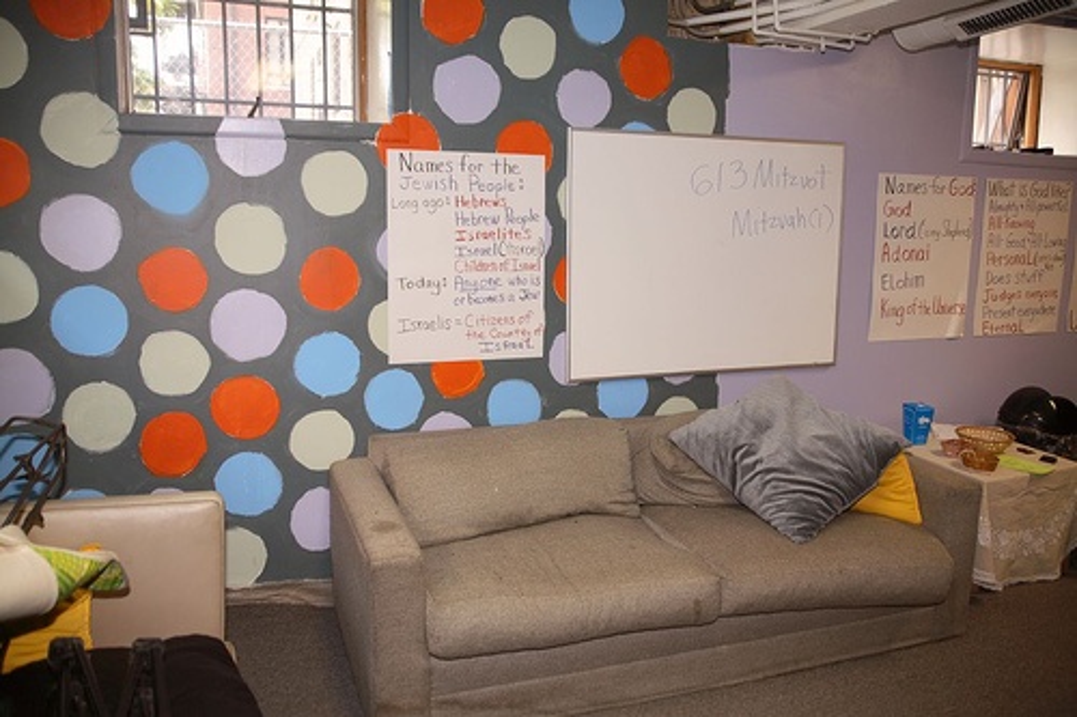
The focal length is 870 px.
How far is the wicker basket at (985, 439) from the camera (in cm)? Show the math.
Opposite edges: (956, 432), (1013, 442)
Actual size ≈ 22.6 cm
Size in the image = sqrt((1013 - 956)^2 + (442 - 432)^2) = 58 px
Depth = focal length * actual size / size in the image = 870 * 22.6 / 58 = 339.0 cm
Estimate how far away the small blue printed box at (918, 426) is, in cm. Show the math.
Opposite edges: (918, 401), (918, 445)
Actual size ≈ 19.0 cm
Size in the image = 445 - 401 = 44 px
Depth = focal length * actual size / size in the image = 870 * 19.0 / 44 = 375.7 cm
